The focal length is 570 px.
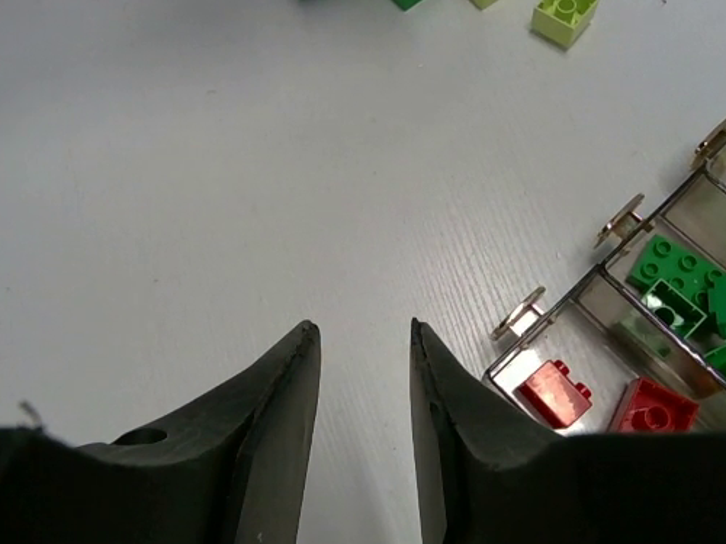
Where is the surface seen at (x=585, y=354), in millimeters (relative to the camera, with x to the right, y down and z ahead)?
(130, 48, 325)

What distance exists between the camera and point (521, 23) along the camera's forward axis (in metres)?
0.401

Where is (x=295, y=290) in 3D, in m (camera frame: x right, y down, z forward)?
(-0.042, 0.012, 0.361)

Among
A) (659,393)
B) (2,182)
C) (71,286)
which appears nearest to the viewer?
(659,393)

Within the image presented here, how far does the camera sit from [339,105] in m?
0.399

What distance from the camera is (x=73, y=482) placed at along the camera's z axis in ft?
0.138

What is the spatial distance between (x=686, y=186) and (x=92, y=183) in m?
0.378

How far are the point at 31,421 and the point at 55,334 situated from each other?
0.055 metres

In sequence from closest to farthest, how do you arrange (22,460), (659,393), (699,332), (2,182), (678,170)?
(22,460)
(659,393)
(699,332)
(678,170)
(2,182)

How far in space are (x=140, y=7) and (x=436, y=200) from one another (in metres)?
0.288

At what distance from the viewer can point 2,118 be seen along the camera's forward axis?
43.5 centimetres

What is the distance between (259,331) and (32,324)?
15.3cm

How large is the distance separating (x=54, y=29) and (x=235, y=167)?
20.7 cm

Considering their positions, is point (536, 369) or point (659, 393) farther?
point (536, 369)

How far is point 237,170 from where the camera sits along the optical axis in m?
0.393

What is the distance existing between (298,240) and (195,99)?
13.9cm

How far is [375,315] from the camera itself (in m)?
0.349

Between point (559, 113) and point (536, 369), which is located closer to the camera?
point (536, 369)

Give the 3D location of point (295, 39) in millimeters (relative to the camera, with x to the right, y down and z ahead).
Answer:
(-50, -172, 422)

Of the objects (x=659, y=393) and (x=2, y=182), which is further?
(x=2, y=182)

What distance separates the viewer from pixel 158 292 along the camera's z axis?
373mm

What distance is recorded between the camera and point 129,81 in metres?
0.430

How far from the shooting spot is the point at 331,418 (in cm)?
33.3
